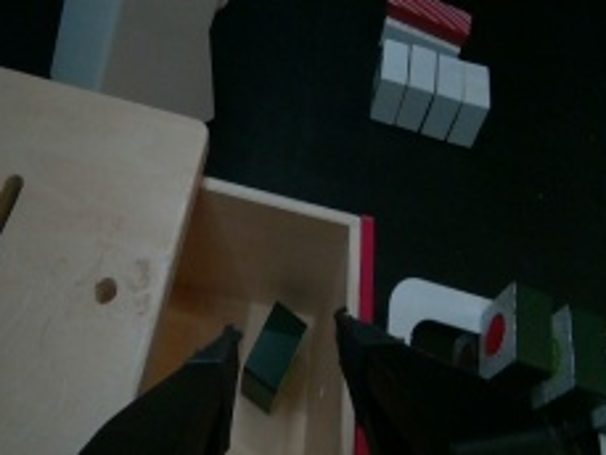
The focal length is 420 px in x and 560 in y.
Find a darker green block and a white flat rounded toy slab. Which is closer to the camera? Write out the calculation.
Darker green block: pixel (271, 358), depth: about 22.3 cm
White flat rounded toy slab: pixel (422, 305), depth: about 25.7 cm
Depths: 22.3 < 25.7
Closer to the camera: darker green block
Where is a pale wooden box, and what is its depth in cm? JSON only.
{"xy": [75, 226], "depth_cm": 16.7}
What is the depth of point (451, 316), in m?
0.256
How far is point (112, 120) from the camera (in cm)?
18.7
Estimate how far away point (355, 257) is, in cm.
19.1
